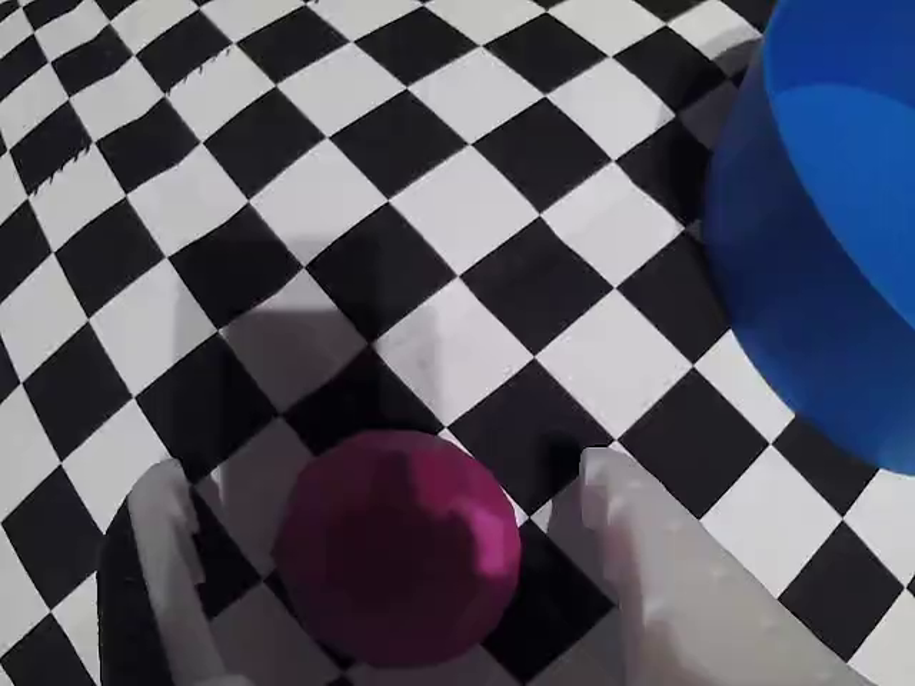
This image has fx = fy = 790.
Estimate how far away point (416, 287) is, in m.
0.138
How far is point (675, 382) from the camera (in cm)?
13.5
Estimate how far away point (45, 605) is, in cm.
10.9
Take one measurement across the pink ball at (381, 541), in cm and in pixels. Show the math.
Real span ≈ 3.1 cm
Edge pixels: (288, 504), (513, 594)
Apparent span = sqrt((513 - 288)^2 + (594 - 504)^2) = 242 px
